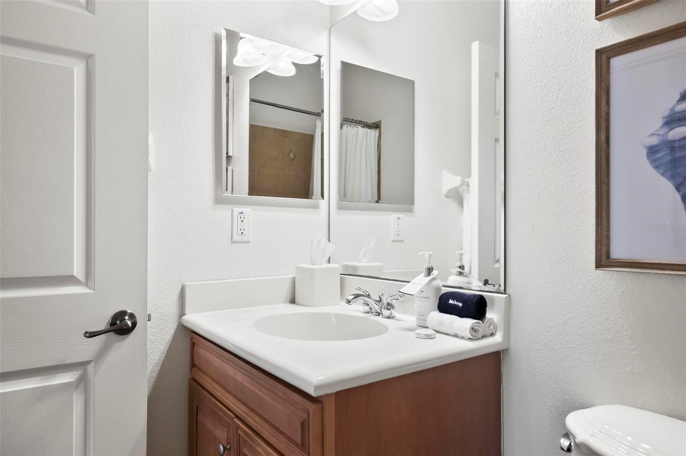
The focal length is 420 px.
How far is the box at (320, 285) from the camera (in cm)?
149.8
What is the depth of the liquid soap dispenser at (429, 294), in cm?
114.9
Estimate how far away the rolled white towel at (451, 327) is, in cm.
104.3
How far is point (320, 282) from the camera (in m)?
1.435
